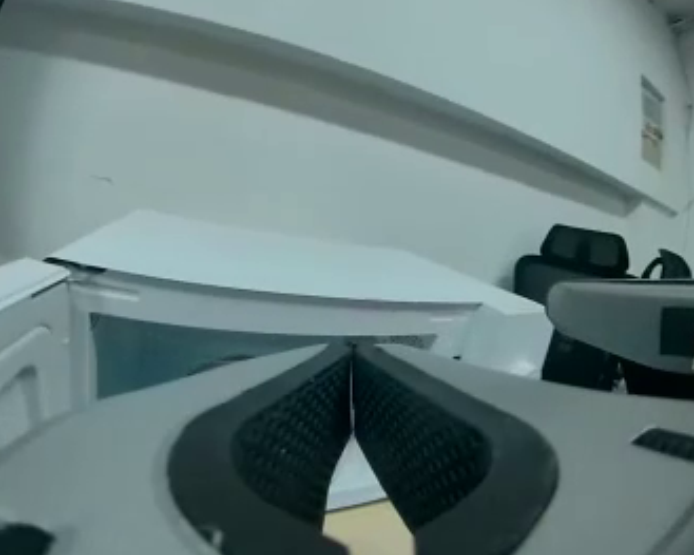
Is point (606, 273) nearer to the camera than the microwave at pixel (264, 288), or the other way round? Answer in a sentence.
Of the microwave at pixel (264, 288) and point (606, 273), nearest the camera position is the microwave at pixel (264, 288).
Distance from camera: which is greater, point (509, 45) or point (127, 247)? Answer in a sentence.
Between point (509, 45) and point (127, 247), the greater distance from the camera belongs to point (509, 45).
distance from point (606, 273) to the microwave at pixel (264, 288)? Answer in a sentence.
The distance from point (606, 273) to the microwave at pixel (264, 288) is 1256mm.
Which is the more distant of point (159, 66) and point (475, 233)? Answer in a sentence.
As for point (159, 66) and point (475, 233), the farther away is point (475, 233).
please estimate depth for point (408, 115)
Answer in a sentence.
From where the picture was taken, point (408, 115) is about 966mm away.
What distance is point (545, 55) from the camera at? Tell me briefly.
The camera is separated from point (545, 55) by 945mm.
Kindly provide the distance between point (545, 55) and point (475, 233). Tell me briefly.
Straight-line distance, point (545, 55) to point (475, 233): 795mm.
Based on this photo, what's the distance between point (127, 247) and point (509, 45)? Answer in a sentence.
The vector from point (127, 247) to point (509, 45) has a length of 1300mm.
